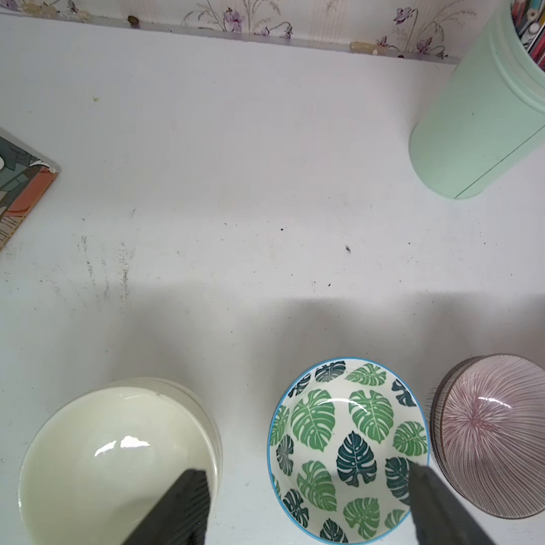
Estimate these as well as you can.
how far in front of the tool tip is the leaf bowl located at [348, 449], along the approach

0.141m

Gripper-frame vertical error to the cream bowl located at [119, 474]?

0.135m down

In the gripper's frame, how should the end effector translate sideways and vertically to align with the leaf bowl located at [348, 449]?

0.033m right, 0.158m down

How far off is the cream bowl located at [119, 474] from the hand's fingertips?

0.218m

